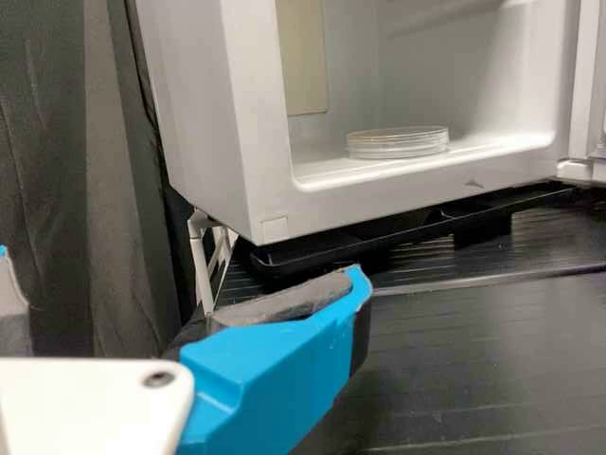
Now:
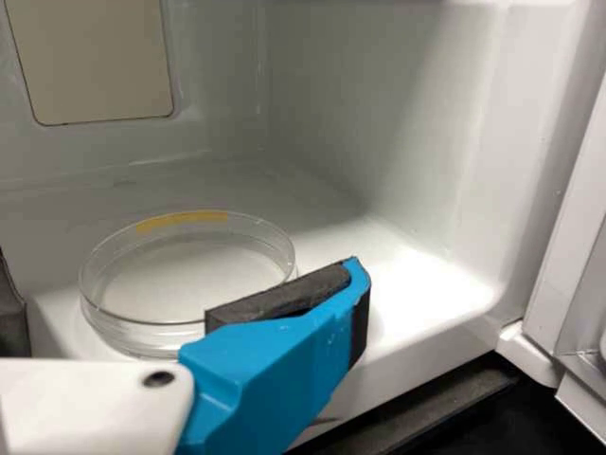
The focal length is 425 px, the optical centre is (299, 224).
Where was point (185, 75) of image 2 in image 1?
[335, 85]
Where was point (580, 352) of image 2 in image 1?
[598, 144]
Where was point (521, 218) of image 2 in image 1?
[556, 93]
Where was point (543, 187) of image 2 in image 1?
[564, 74]
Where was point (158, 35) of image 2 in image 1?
[321, 63]
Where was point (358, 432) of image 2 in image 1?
[489, 204]
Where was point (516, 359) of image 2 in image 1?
[569, 174]
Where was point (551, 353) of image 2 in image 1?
[585, 157]
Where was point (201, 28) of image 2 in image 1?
[344, 57]
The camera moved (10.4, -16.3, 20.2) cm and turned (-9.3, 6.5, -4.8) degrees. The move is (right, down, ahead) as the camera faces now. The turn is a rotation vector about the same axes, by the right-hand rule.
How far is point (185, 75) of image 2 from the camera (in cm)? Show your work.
In image 1: (335, 85)
Lens distortion: small
With the camera's turn undone = (335, 85) rotated by (9.3, -6.5, 4.8) degrees = (303, 6)
Shift in x = 303 - 185 = 118 px
Pixels from centre = 303 - 299 = 4 px
Depth = (focal length × move right - pixels from centre × move ahead) / shift = (425 × 10.4 - 4 × 20.2) / 118 = (4420 - 80.8) / 118 = 4339.2 / 118 = 36.8 cm
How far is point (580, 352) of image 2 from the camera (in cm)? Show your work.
In image 1: (598, 144)
Lens distortion: small
With the camera's turn undone = (598, 144) rotated by (9.3, -6.5, 4.8) degrees = (549, 101)
Shift in y = 101 - 352 = -251 px
Pixels from centre = 101 - 224 = -123 px
Depth = (focal length × move down - pixels from centre × move ahead) / shift = (425 × (-16.3) - (-123) × 20.2) / (-251) = (-6927.5 - (-2484.6)) / (-251) = -4442.9 / (-251) = 17.7 cm
